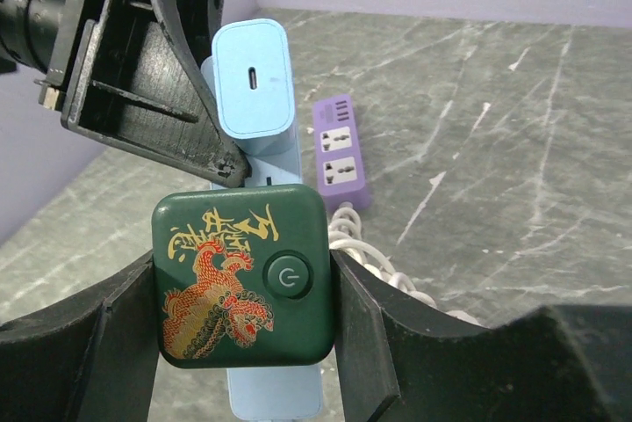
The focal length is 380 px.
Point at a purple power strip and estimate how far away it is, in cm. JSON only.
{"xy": [341, 175], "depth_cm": 40.0}
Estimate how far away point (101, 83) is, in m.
0.17
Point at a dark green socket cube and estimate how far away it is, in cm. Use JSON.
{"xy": [242, 276], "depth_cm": 11.8}
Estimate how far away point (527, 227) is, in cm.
33.4
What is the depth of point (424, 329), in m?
0.07
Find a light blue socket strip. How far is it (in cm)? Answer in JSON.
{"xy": [274, 393], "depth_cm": 17.5}
